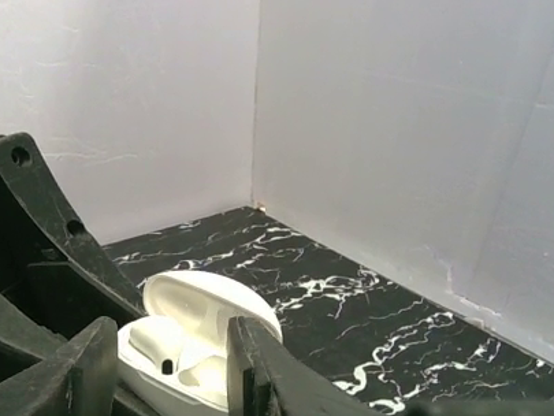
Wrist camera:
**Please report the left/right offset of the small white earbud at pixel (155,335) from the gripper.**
left by 0.2 inches

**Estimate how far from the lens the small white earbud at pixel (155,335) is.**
around 6.5 inches

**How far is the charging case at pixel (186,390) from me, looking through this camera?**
around 5.9 inches

